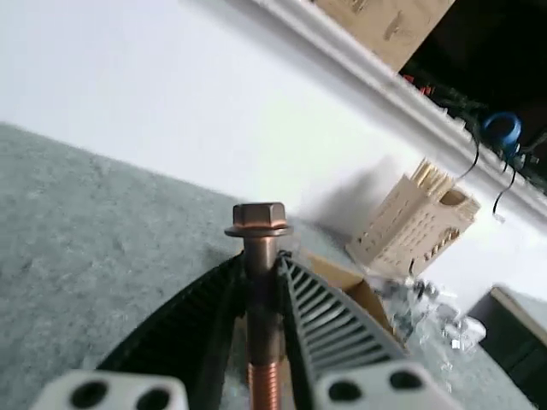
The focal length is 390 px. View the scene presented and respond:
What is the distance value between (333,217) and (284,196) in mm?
125

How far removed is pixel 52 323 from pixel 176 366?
0.20m

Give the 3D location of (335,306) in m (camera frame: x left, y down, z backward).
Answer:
(-0.016, 0.027, -0.102)

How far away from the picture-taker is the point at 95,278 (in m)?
0.29

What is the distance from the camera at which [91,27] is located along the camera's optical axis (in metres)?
0.37

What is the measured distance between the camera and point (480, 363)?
0.57 metres

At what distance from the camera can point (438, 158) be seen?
2.331ft

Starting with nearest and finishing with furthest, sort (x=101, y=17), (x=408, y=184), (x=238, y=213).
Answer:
(x=238, y=213)
(x=101, y=17)
(x=408, y=184)

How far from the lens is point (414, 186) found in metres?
0.60

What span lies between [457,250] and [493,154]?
26.3 cm

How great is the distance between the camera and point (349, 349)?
3.36 inches

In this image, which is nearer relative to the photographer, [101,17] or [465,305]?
[101,17]

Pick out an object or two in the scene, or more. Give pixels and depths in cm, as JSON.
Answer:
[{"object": "copper bolt", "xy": [259, 224], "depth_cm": 13.0}]

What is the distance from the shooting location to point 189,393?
0.07m

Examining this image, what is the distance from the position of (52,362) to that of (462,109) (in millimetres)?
749

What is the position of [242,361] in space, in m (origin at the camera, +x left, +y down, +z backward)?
(0.025, 0.122, -0.303)

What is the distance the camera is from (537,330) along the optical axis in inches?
41.91

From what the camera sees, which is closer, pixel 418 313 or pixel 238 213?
pixel 238 213
